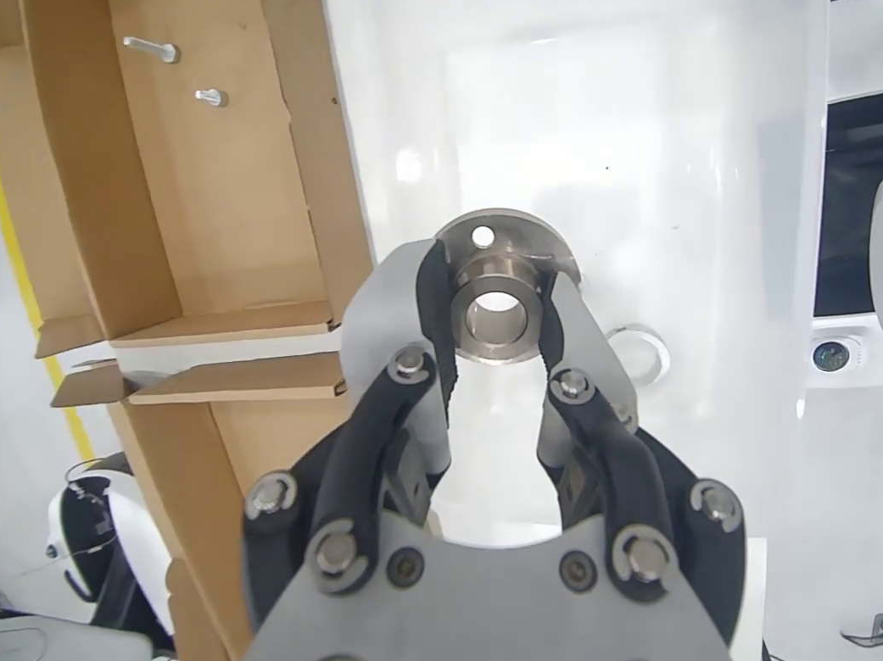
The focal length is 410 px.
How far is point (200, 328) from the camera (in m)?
0.31
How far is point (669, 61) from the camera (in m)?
0.25
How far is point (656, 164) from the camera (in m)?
0.26
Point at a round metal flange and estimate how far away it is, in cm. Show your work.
Location: (501, 253)
Edge pixels: (500, 209), (525, 359)
Size in pixels = sqrt((525 - 500)^2 + (359 - 209)^2) = 152 px
Real size ≈ 4.9 cm
Distance = focal length * real size / size in pixels = 410 * 4.9 / 152 = 13.2 cm
